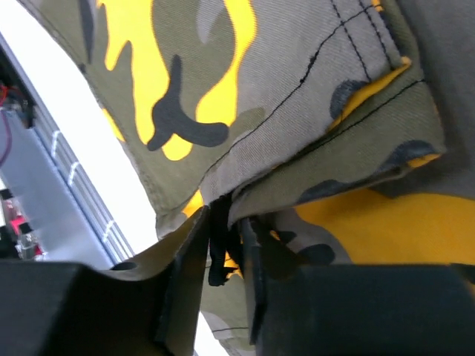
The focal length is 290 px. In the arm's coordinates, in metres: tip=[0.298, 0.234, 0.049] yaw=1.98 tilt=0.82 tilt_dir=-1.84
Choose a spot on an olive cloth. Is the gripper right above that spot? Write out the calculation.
Olive cloth: pixel (245, 201)
Spot straight below the gripper: (225, 214)
Gap right in the image ≈ 0.015 m
Gap up in the image ≈ 0.013 m
Image right, in the arm's axes = (cos(yaw), sin(yaw)) = (cos(1.98), sin(1.98)) = (-0.398, 0.917)
Image up, in the arm's axes = (-sin(yaw), cos(yaw)) = (-0.917, -0.398)
Move = gap right * image right + gap up * image up = 0.015 * (-0.398, 0.917) + 0.013 * (-0.917, -0.398) = (-0.018, 0.009) m
Goal = tip + move = (0.298, 0.234) + (-0.018, 0.009) = (0.280, 0.243) m
Distance to move = sqrt((-0.018)^2 + 0.009^2) = 0.02012 m
Lined up (within 0.02 m)? 0.02012 >= 0.02, so no
